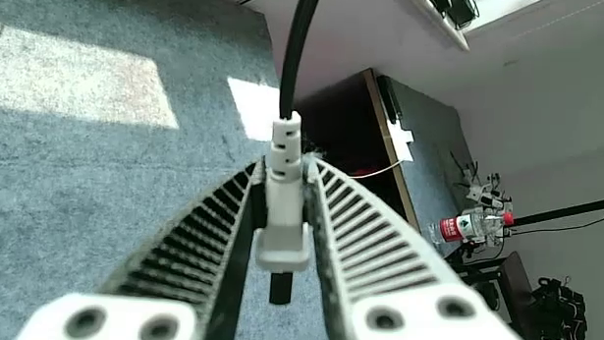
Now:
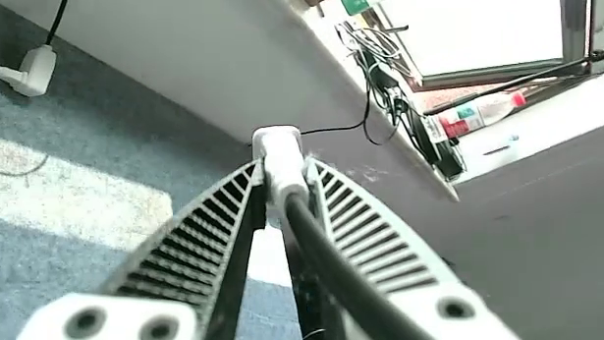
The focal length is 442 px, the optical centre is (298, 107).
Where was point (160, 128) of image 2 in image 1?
out of view
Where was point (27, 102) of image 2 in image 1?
out of view
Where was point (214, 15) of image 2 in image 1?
out of view
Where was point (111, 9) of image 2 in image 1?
out of view
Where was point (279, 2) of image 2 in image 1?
out of view
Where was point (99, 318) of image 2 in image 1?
on the gripper
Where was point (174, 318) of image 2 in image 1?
on the gripper
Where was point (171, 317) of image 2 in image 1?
on the gripper
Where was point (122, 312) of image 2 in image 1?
on the gripper
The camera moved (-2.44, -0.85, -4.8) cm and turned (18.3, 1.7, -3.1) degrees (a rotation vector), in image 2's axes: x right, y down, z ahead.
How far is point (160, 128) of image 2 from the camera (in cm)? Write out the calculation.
Same point in image 1: out of view, so can't triangulate
Depth ~ 59.4 cm
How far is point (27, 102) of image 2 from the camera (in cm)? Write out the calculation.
Same point in image 1: out of view, so can't triangulate
Depth ~ 44.1 cm
